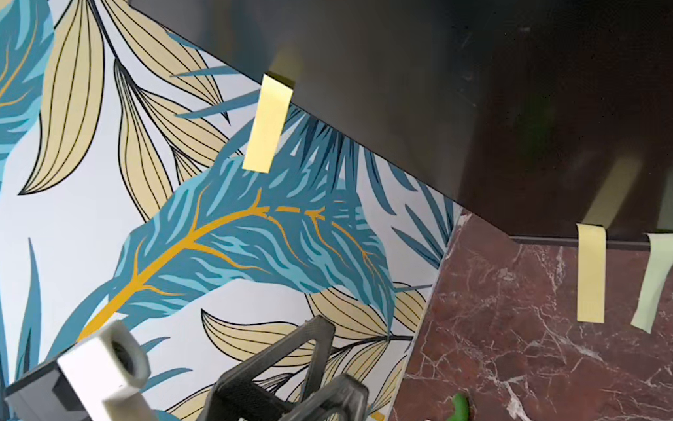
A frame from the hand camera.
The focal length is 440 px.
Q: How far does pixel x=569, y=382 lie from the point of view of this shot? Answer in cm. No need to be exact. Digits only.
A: 48
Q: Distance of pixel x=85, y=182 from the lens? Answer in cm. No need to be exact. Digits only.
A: 57
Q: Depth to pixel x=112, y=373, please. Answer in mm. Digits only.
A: 200
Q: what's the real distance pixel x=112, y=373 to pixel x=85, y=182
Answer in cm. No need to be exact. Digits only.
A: 43
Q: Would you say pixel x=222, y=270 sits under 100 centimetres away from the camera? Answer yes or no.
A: yes
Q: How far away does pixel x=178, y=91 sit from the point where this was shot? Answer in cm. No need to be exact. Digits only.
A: 62
